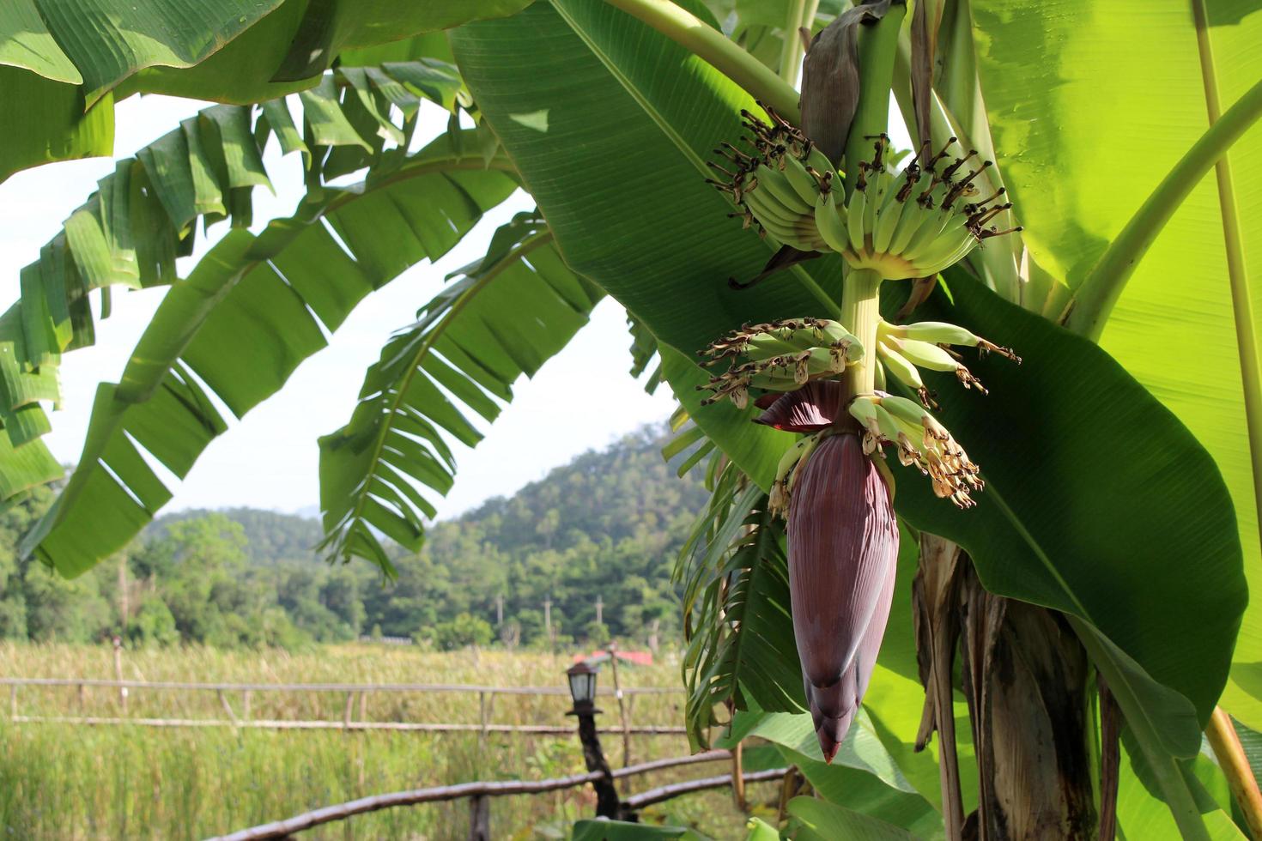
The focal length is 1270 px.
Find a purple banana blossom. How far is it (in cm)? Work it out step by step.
Pixel: (840, 579)
Edge pixels: (804, 390), (832, 760)
Size in pixels = sqrt((832 - 804)^2 + (760 - 390)^2) = 371 px
Actual size ≈ 26.0 cm
Distance from the camera = focal length * actual size / size in pixels = 1270 * 26.0 / 371 = 89.0 cm
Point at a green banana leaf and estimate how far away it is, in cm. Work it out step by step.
Pixel: (250, 335)
Edge pixels: (23, 543), (477, 154)
Size in pixels = sqrt((477 - 23)^2 + (543 - 154)^2) = 598 px
Actual size ≈ 145.6 cm
Distance from the camera = focal length * actual size / size in pixels = 1270 * 145.6 / 598 = 309.2 cm
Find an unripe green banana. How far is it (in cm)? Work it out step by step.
Pixel: (948, 337)
Edge pixels: (885, 324), (1020, 357)
Size in pixels = sqrt((1020 - 885)^2 + (357 - 324)^2) = 139 px
Actual size ≈ 11.9 cm
Distance from the camera = focal length * actual size / size in pixels = 1270 * 11.9 / 139 = 108.7 cm
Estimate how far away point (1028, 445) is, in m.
1.398
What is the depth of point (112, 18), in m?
1.093
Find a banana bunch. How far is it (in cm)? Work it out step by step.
Pixel: (873, 209)
Edge pixels: (709, 164), (1017, 230)
Size in pixels = sqrt((1017 - 709)^2 + (230 - 164)^2) = 315 px
Actual size ≈ 26.3 cm
Distance from the camera = focal length * actual size / size in pixels = 1270 * 26.3 / 315 = 106.0 cm
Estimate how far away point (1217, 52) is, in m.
1.448
